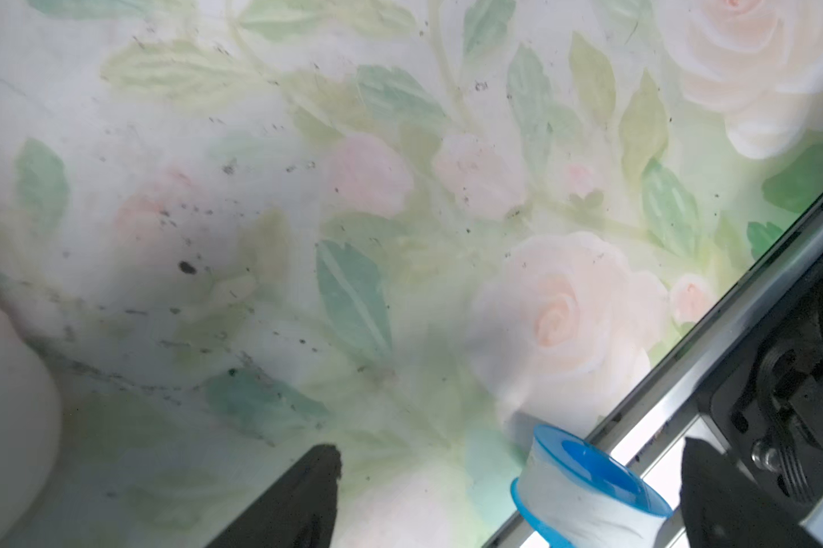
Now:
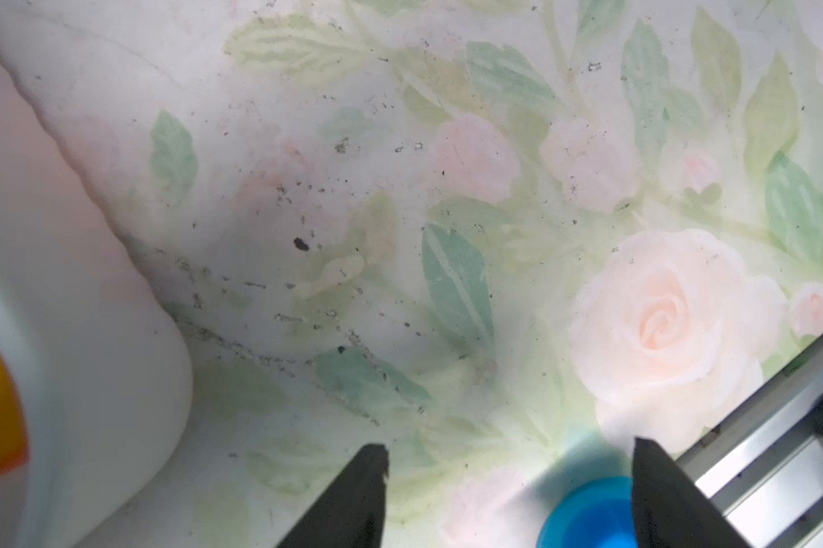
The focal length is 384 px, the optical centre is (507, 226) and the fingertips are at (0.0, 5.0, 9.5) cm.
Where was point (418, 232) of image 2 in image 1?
[312, 249]
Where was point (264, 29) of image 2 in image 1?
[145, 55]
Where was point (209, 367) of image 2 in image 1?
[84, 403]
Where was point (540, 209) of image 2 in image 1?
[434, 220]
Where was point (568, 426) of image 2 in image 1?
[469, 427]
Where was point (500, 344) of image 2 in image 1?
[398, 353]
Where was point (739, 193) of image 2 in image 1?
[620, 197]
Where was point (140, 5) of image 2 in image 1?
[4, 31]
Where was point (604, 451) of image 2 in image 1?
[504, 447]
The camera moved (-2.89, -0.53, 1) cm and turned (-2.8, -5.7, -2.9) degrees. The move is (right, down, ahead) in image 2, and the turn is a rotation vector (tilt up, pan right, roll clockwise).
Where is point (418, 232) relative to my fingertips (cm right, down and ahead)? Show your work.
Same point in image 1: (312, 249)
Lens distortion: small
Corrected for the turn = (312, 249) rotated by (2.8, 5.7, 2.9) degrees = (358, 221)
Shift in x = 358 - 418 = -60 px
Pixels from centre = 358 - 507 = -149 px
Depth = (focal length * move right - pixels from centre * move ahead) / shift = (384 * (-2.89) - (-149) * 1) / (-60) = (-1109.76 - (-149)) / (-60) = -960.76 / (-60) = 16.0 cm
Right of the camera = (x - centre x) * depth / focal length = (418 - 507) * 16.0 / 384 = -3.7 cm
Down from the camera = (y - centre y) * depth / focal length = (232 - 226) * 16.0 / 384 = 0.2 cm
Offset = (right, down, depth) - fingertips = (-3.7, 0.2, 16.0) - (0.0, 5.0, 9.5) = (-3.7, -4.8, 6.5) cm
Between the fingers? no
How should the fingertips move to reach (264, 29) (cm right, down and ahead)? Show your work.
Same point in image 1: (145, 55)
Lens distortion: small
Corrected for the turn = (145, 55) rotated by (2.8, 5.7, 2.9) degrees = (213, 31)
Shift in x = 213 - 264 = -51 px
Pixels from centre = 213 - 507 = -294 px
Depth = (focal length * move right - pixels from centre * move ahead) / shift = (384 * (-2.89) - (-294) * 1) / (-51) = (-1109.76 - (-294)) / (-51) = -815.76 / (-51) = 16.0 cm
Right of the camera ~ -10.1 cm
Down from the camera ~ -7.7 cm
Offset = (right, down, depth) - fingertips = (-10.1, -7.7, 16.0) - (0.0, 5.0, 9.5) = (-10.1, -12.7, 6.5) cm
Between the fingers? no
